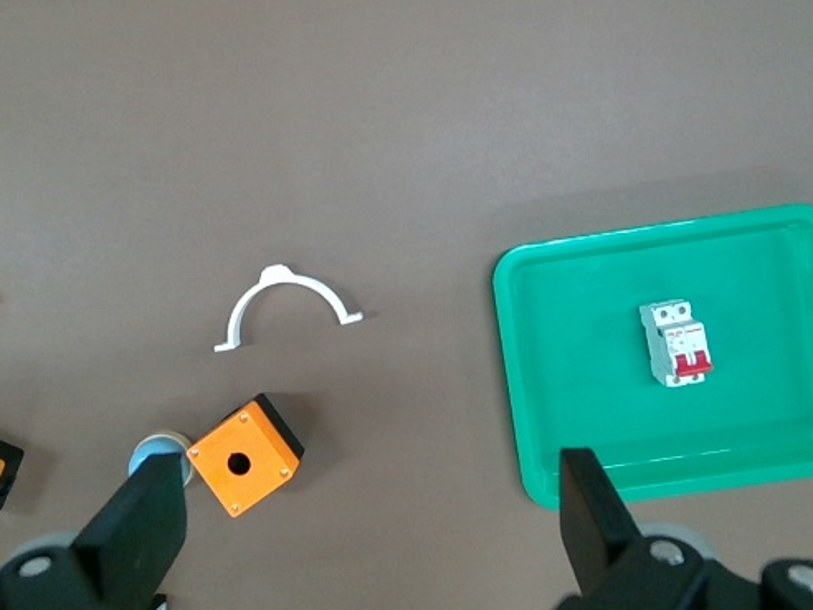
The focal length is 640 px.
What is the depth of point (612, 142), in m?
0.643
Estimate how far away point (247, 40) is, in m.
0.653
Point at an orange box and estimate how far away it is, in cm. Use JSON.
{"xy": [250, 457], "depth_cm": 59.4}
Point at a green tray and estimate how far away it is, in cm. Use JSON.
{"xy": [775, 415], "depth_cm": 64.0}
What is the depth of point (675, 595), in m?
0.094
